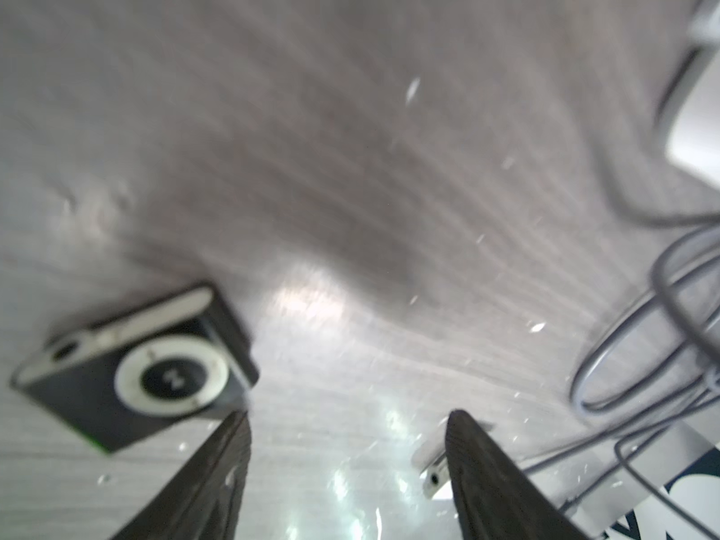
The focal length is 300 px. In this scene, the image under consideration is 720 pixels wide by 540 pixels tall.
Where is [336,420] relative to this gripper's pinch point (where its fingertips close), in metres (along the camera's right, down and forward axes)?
(-0.004, 0.006, 0.021)

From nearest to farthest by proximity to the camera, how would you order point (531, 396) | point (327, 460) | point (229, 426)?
point (229, 426)
point (327, 460)
point (531, 396)

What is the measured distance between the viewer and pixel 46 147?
0.152ft

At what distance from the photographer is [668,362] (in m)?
0.224

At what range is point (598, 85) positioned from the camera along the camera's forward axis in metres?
0.082

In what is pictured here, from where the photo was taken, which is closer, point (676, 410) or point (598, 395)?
point (598, 395)

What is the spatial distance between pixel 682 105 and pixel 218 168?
129 mm

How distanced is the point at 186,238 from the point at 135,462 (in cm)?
7.5

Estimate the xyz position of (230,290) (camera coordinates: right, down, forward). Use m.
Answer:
(-0.032, 0.005, 0.072)

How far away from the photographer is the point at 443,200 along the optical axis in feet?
0.271

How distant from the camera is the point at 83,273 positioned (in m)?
0.058

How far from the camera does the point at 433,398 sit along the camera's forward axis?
0.136 metres

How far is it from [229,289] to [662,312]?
228 mm

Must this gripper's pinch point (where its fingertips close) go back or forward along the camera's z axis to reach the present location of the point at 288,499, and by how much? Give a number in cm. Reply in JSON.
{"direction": "forward", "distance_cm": 3.8}

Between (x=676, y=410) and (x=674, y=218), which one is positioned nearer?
(x=674, y=218)

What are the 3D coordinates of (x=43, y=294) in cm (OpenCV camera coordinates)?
(-6.4, 0.5, 5.7)

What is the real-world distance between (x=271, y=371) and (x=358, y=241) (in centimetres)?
4.6

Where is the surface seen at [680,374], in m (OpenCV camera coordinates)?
(0.253, 0.077, 0.257)

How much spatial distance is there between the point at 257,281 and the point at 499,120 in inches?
2.80

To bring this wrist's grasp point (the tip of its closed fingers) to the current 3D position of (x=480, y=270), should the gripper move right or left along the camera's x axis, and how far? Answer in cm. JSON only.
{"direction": "right", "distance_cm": 4.5}

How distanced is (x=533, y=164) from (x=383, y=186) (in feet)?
0.153

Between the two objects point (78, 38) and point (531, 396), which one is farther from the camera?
point (531, 396)

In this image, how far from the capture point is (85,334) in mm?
62

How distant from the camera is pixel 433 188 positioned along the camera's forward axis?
3.13 inches

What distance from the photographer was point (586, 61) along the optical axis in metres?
0.077

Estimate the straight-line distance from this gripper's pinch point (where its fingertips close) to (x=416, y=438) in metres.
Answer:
0.067

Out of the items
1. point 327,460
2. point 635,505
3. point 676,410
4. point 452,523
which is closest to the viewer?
point 327,460
